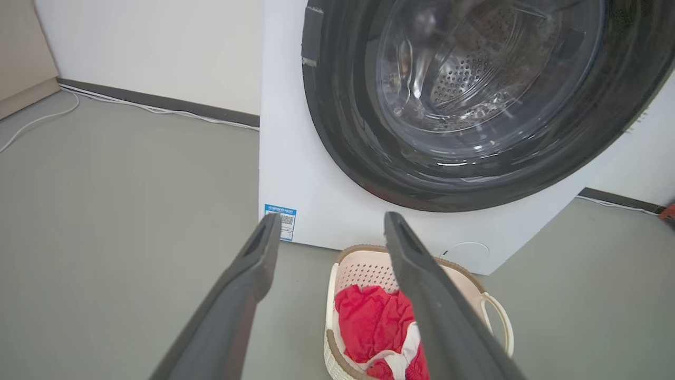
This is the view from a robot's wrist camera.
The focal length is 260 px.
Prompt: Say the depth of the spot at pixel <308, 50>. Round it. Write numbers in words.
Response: thirteen inches

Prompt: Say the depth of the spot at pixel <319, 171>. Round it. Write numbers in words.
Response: nineteen inches

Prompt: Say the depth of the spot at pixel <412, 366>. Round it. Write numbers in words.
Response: seventeen inches

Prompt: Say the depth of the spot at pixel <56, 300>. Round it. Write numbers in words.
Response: eighteen inches

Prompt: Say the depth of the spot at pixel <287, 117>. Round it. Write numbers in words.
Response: seventeen inches

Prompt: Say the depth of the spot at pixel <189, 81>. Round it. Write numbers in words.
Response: forty-one inches

